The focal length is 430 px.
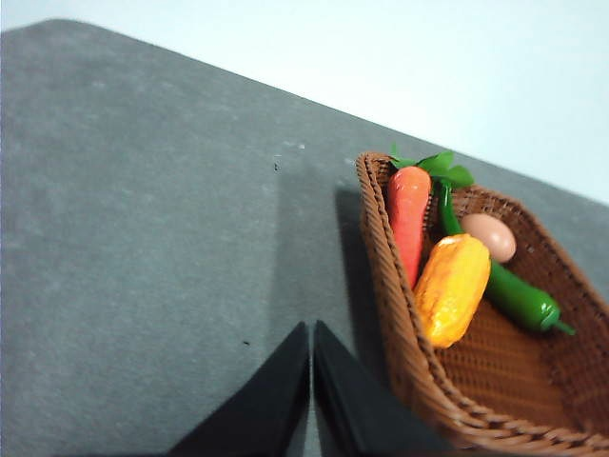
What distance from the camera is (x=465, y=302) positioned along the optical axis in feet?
0.950

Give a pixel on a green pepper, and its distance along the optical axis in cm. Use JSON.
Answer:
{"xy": [518, 296], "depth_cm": 35.4}

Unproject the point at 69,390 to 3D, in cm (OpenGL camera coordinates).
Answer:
(-11.6, -7.8, -20.8)

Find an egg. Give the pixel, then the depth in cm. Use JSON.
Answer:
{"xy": [489, 236], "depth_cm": 41.5}

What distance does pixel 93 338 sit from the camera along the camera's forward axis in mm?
235

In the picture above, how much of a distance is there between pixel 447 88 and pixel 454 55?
0.169ft

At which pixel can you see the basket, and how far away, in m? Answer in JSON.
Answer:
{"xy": [400, 324], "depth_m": 0.235}

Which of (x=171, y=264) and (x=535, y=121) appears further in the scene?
(x=535, y=121)

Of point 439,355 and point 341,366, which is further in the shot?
point 439,355

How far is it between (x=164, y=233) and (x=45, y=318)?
0.105 meters

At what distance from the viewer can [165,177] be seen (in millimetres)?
385

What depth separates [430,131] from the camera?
30.30 inches

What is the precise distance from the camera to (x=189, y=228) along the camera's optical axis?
340 mm

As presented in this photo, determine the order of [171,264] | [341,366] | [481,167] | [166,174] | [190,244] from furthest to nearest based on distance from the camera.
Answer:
[481,167] > [166,174] > [190,244] > [171,264] > [341,366]

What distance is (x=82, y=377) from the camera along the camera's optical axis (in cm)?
21.6

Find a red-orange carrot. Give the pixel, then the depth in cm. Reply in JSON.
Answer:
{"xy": [409, 214], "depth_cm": 37.0}

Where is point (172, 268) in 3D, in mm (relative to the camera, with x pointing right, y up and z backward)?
(-96, -27, -298)

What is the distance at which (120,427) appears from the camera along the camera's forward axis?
203 mm

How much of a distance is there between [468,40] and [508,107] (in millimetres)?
140

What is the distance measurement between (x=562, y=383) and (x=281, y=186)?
29.7 centimetres

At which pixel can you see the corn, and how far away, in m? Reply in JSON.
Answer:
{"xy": [452, 287], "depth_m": 0.293}

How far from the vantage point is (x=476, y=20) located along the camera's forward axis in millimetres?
665
